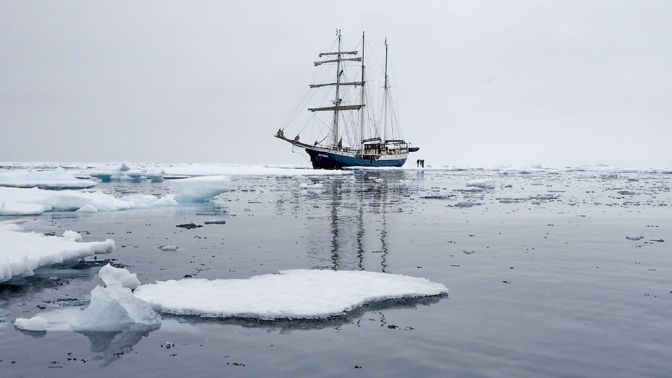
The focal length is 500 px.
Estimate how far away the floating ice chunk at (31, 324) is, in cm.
560.2
